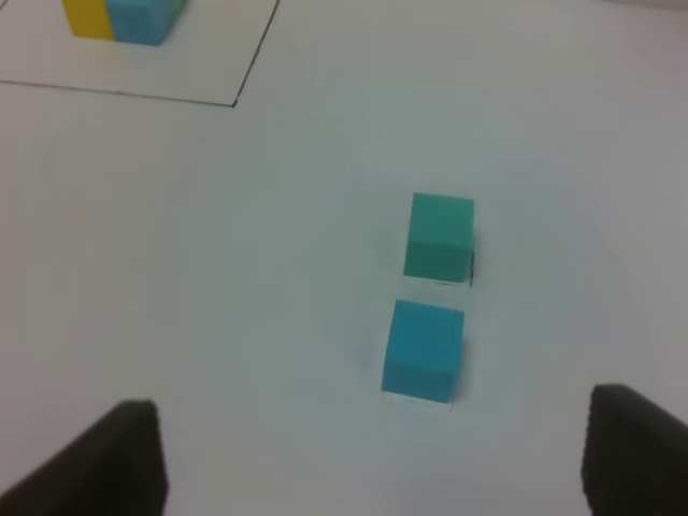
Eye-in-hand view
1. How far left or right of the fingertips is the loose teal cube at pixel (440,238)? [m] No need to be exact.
0.06m to the right
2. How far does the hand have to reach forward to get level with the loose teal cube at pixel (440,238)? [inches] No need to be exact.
11in
